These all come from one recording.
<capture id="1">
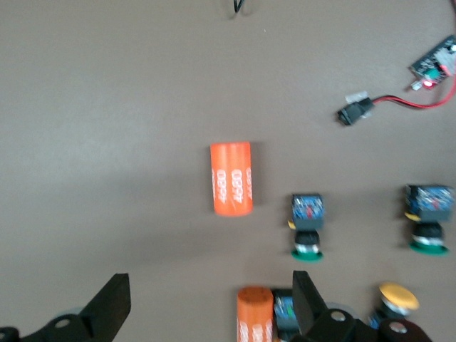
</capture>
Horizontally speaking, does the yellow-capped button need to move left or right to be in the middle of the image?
Left.
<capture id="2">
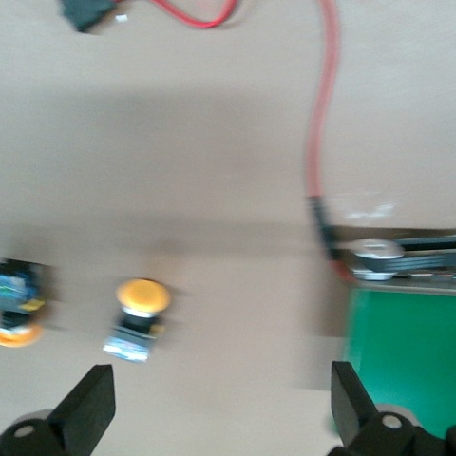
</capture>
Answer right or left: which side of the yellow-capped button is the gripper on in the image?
Right.
